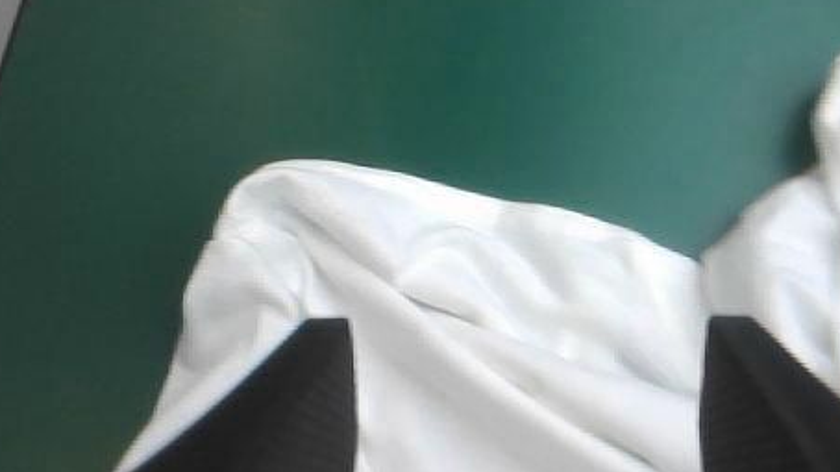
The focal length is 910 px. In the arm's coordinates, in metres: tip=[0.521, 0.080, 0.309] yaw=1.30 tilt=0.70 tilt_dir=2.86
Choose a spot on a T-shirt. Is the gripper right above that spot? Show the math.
T-shirt: at (554, 371)
Where the gripper would land: (530, 428)
Offset right in the image ~ 0.009 m
Offset up in the image ~ 0.019 m
Image right, in the arm's axes = (cos(yaw), sin(yaw)) = (cos(1.30), sin(1.30)) = (0.267, 0.964)
Image up, in the arm's axes = (-sin(yaw), cos(yaw)) = (-0.964, 0.267)
Move = offset right * image right + offset up * image up = 0.009 * (0.267, 0.964) + 0.019 * (-0.964, 0.267) = (-0.016, 0.014) m
Goal = tip + move = (0.521, 0.080) + (-0.016, 0.014) = (0.505, 0.094) m
Distance to move = sqrt((-0.016)**2 + 0.014**2) = 0.021 m
Lined up (within 0.02 m)? 0.021 >= 0.02, so no
